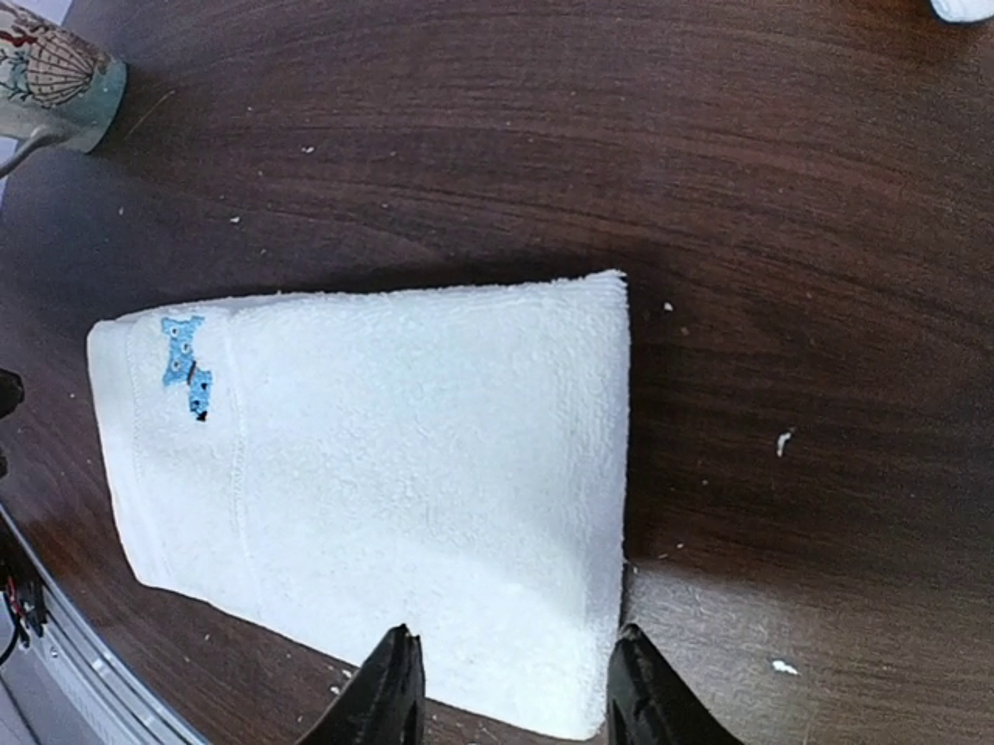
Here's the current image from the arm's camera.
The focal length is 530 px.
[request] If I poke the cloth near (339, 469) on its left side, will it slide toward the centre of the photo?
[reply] yes
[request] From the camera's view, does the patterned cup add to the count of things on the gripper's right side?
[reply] no
